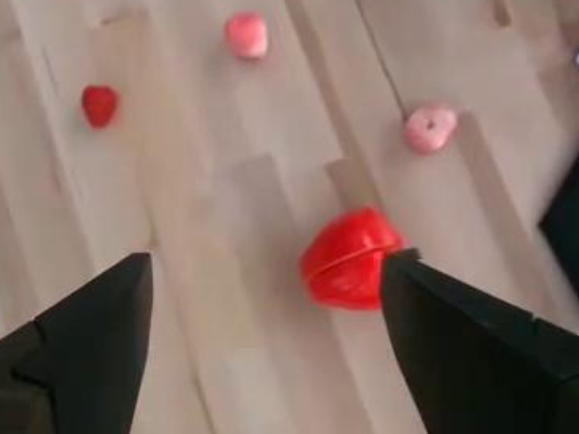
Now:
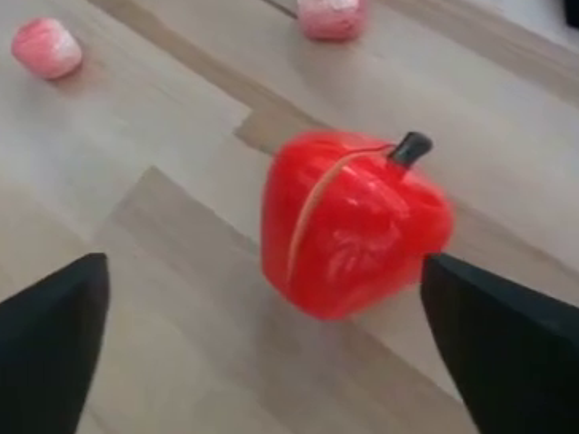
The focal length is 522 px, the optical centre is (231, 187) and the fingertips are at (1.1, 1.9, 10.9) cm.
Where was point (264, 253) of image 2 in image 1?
[306, 256]
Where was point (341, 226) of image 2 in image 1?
[354, 272]
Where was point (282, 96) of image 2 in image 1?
[365, 160]
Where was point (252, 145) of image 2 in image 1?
[331, 178]
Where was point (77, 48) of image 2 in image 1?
[265, 47]
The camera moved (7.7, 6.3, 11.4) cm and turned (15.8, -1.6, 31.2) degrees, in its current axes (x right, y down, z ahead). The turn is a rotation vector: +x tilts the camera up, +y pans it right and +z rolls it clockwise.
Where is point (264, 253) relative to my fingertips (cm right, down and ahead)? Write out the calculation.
Same point in image 1: (306, 256)
Lens distortion: small
With the camera's turn undone = (306, 256) rotated by (-15.8, 1.6, -31.2) degrees = (393, 347)
Shift in x = 393 - 264 = 129 px
Pixels from centre = 393 - 231 = 162 px
Depth = (focal length × move right - pixels from centre × move ahead) / shift = (522 × 7.7 - 162 × 11.4) / 129 = (4019.4 - 1846.8) / 129 = 2172.6 / 129 = 16.8 cm
Right of the camera = (x - centre x) × depth / focal length = (264 - 231) × 16.8 / 522 = 1.1 cm
Down from the camera = (y - centre y) × depth / focal length = (253 - 187) × 16.8 / 522 = 2.1 cm
Offset = (right, down, depth) - fingertips = (1.1, 2.1, 16.8) - (1.1, 1.9, 10.9) = (0.0, 0.2, 5.9) cm
Is that point where the fingertips would close? no
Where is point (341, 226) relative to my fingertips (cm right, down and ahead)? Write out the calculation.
Same point in image 1: (354, 272)
Lens distortion: small
With the camera's turn undone = (354, 272) rotated by (-15.8, 1.6, -31.2) degrees = (446, 335)
Shift in y = 335 - 226 = 109 px
Pixels from centre = 335 - 187 = 148 px
Depth = (focal length × move down - pixels from centre × move ahead) / shift = (522 × 6.3 - 148 × 11.4) / 109 = (3288.6 - 1687.2) / 109 = 1601.4 / 109 = 14.7 cm
Right of the camera = (x - centre x) × depth / focal length = (341 - 231) × 14.7 / 522 = 3.1 cm
Down from the camera = (y - centre y) × depth / focal length = (226 - 187) × 14.7 / 522 = 1.1 cm
Offset = (right, down, depth) - fingertips = (3.1, 1.1, 14.7) - (1.1, 1.9, 10.9) = (2.0, -0.8, 3.8) cm
Is that point where the fingertips would close? no
